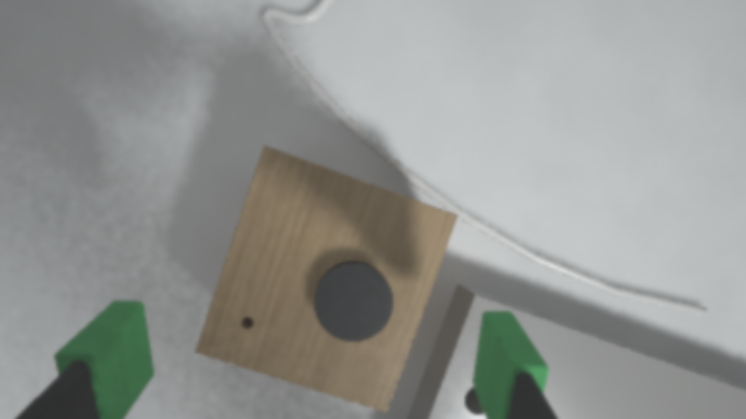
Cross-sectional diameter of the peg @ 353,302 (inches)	1
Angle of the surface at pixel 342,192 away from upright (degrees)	90
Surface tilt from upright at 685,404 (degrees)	90
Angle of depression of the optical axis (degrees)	85
